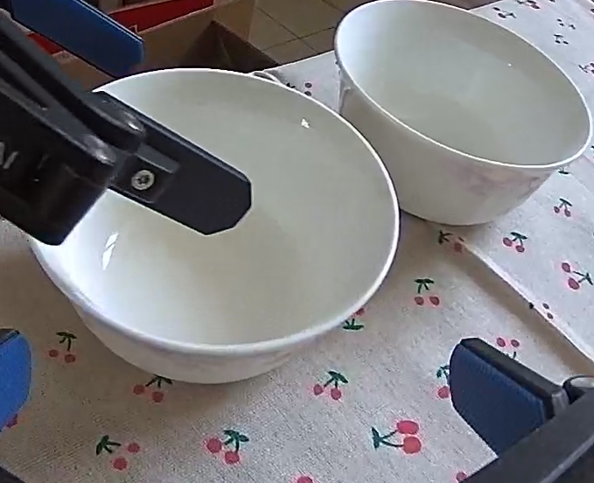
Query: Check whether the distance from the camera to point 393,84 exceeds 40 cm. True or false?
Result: False.
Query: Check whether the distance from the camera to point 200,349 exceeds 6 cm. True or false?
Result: True.
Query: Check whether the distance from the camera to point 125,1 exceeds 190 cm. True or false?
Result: False.
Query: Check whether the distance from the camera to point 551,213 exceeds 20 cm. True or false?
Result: True.
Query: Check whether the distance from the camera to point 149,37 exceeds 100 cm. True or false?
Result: False.
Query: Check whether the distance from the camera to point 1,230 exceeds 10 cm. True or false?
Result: True.
